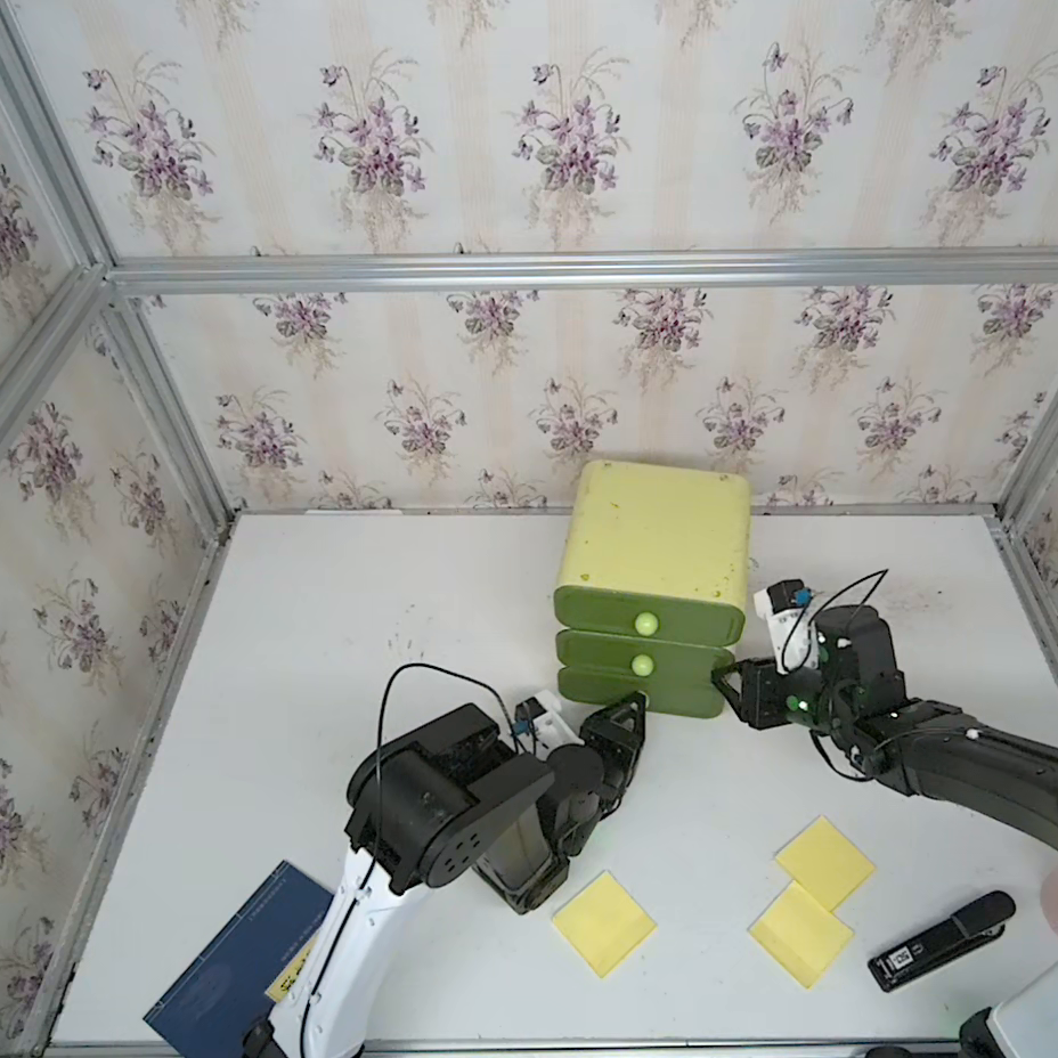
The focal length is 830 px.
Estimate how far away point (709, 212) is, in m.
0.948
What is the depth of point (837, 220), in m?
0.960
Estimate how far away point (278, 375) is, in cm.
109.4
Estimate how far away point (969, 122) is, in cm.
88.0
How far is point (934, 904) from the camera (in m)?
0.872
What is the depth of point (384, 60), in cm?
82.4
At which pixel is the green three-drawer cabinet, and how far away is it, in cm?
(654, 560), 88.3 cm
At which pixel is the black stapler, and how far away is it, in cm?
(970, 928), 80.3 cm
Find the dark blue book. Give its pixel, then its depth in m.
(212, 1009), 0.789 m
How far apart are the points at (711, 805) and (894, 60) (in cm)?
79.8
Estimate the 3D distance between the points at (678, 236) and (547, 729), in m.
0.588
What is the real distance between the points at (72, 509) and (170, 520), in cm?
21.5
